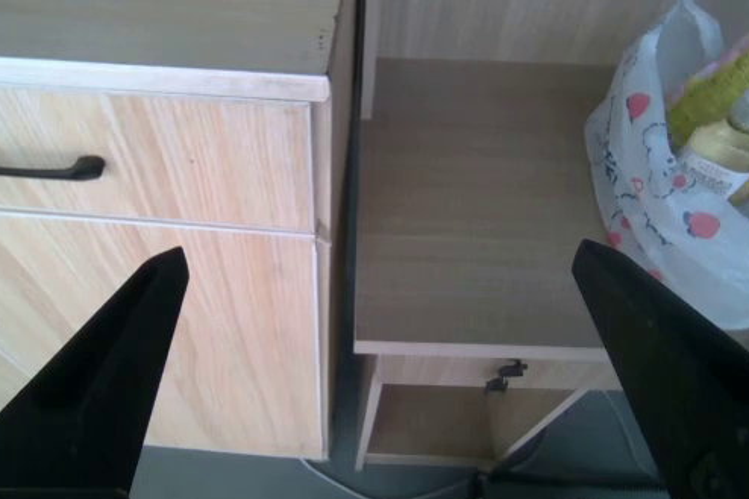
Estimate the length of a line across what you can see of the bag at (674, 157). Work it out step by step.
Physical size: about 29.5 cm
Edge pixels: (628, 50), (747, 326)
Size in the image = sqrt((747 - 628)^2 + (326 - 50)^2) = 301 px
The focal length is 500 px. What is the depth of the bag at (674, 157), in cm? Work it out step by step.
Depth = focal length * physical size / size in the image = 500 * 29.5 / 301 = 49.0 cm
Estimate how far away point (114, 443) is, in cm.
9.2
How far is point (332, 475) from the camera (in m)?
1.094
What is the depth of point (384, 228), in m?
0.569
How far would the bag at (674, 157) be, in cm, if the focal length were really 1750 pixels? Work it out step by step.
Depth = focal length * physical size / size in the image = 1750 * 29.5 / 301 = 171.5 cm
